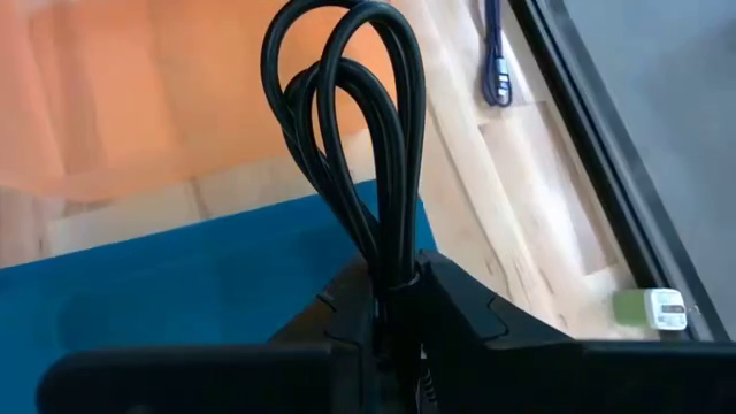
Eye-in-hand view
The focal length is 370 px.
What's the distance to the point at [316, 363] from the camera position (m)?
0.035 metres
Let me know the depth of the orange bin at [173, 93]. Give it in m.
0.298 metres
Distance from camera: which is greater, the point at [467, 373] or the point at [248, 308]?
the point at [248, 308]
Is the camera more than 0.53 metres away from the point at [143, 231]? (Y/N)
N
